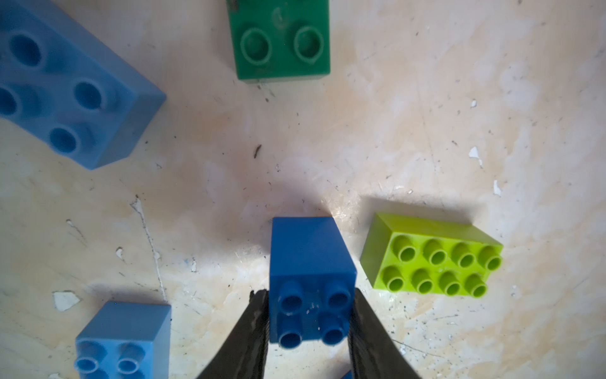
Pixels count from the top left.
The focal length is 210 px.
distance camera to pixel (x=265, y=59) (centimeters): 7
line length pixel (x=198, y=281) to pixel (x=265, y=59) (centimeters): 11
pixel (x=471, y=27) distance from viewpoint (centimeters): 9
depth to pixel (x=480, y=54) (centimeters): 9
